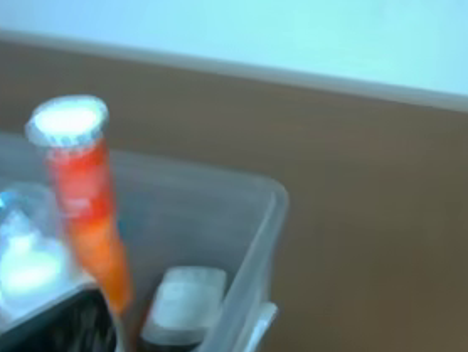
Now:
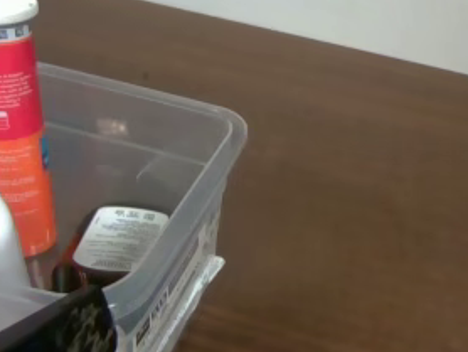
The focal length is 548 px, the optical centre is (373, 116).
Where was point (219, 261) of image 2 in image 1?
[272, 308]
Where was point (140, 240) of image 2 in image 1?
[205, 298]
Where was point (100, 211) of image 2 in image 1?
[169, 271]
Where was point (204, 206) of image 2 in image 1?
[258, 270]
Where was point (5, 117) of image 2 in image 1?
[88, 204]
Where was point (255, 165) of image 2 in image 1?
[296, 211]
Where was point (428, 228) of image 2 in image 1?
[455, 260]
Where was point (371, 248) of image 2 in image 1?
[404, 283]
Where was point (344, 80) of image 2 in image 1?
[372, 117]
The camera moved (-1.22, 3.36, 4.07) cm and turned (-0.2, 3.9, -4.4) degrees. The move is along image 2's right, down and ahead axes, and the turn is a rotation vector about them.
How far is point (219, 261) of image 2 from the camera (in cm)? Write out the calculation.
Match in image 1: (272, 308)
Lens distortion: small
Without the rotation = (272, 308) rotated by (0.2, -3.9, 4.4) degrees = (218, 299)
Parallax in y = 299 - 261 = 38 px
Pixels from centre = 299 - 116 = 183 px
Depth = (focal length * move down - pixels from centre * move ahead) / parallax = (548 * 3.36 - 183 * 4.07) / 38 = (1841.28 - 744.81) / 38 = 1096.47 / 38 = 28.9 cm
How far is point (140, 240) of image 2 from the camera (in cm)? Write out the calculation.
Match in image 1: (205, 298)
Lens distortion: small
Without the rotation = (205, 298) rotated by (0.2, -3.9, 4.4) degrees = (150, 285)
Parallax in y = 285 - 240 = 45 px
Pixels from centre = 285 - 116 = 169 px
Depth = (focal length * move down - pixels from centre * move ahead) / parallax = (548 * 3.36 - 169 * 4.07) / 45 = (1841.28 - 687.83) / 45 = 1153.45 / 45 = 25.6 cm
